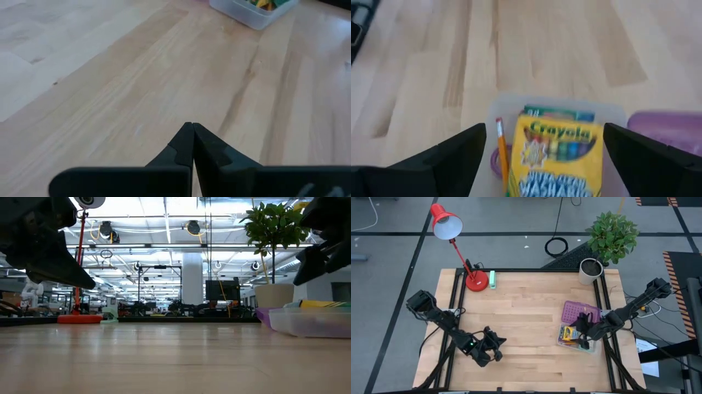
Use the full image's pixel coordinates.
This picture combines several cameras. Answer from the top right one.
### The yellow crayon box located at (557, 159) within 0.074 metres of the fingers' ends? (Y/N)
Y

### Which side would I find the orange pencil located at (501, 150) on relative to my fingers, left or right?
Left

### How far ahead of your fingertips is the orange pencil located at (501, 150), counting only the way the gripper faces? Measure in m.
About 0.046 metres

